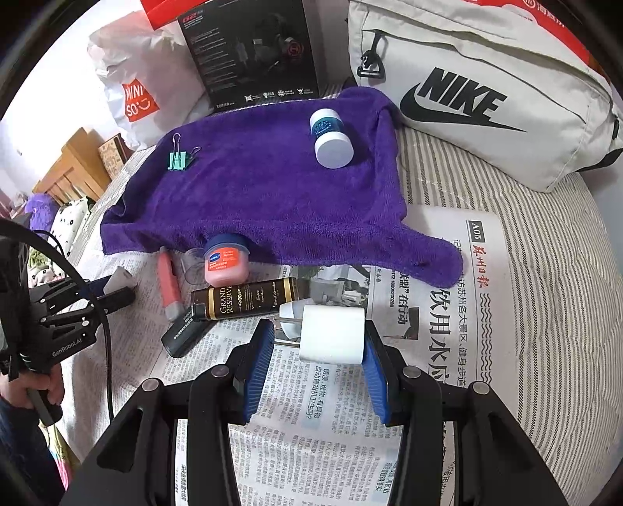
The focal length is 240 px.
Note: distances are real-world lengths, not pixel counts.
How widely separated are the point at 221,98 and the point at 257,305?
1.335 ft

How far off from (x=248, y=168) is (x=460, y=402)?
27.3 centimetres

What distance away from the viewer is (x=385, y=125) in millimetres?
206

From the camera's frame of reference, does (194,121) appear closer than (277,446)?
No

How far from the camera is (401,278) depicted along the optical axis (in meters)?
0.164

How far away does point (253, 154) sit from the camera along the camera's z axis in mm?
260

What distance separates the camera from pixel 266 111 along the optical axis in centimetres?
26.7

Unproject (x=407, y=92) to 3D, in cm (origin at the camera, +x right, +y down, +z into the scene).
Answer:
(10.2, -19.3, 20.4)

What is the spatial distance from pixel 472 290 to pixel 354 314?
4.14 inches

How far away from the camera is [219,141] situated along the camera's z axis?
294 millimetres

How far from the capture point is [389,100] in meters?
0.216

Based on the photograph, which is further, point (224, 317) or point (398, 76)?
point (398, 76)

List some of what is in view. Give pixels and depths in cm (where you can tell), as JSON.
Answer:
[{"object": "black bar", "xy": [183, 337], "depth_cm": 15.6}, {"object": "striped sheet", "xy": [544, 273]}, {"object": "white plug adapter", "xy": [332, 333], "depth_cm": 10.1}, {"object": "pink Vaseline jar", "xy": [226, 261], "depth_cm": 15.9}, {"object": "dark brown bottle", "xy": [243, 302], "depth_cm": 15.7}, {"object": "clear small cup", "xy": [192, 265]}]

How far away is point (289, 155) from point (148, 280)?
0.661 ft

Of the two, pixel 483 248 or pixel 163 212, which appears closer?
pixel 483 248

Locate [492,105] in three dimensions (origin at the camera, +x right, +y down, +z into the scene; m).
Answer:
(0.174, -0.158, 0.149)

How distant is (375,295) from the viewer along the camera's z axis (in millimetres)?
162

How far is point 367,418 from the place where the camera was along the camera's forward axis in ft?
0.397
